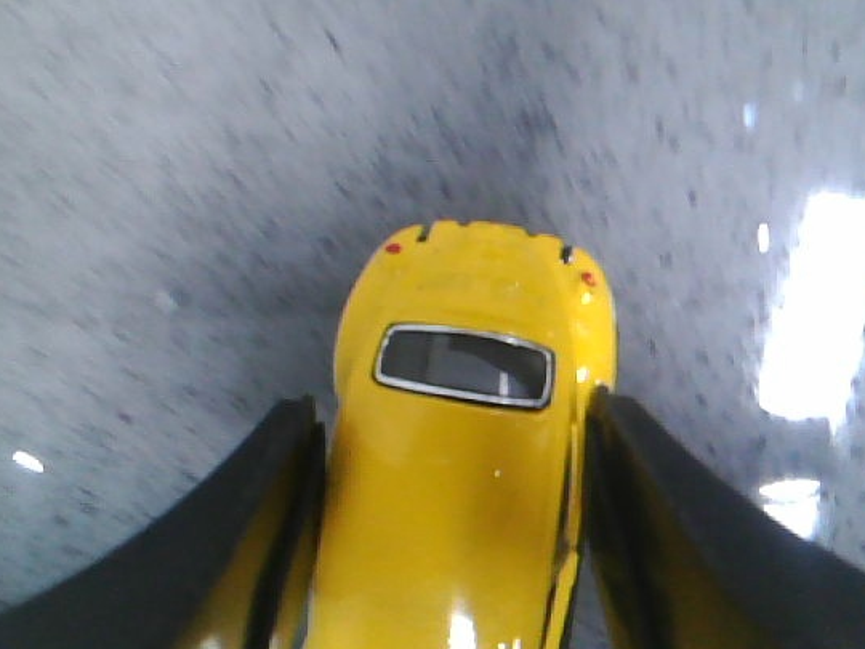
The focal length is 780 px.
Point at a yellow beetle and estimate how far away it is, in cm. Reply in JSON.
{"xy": [474, 353], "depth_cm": 11.3}
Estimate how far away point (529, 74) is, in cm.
17.2
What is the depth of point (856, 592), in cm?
6.8
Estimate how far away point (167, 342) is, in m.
0.191
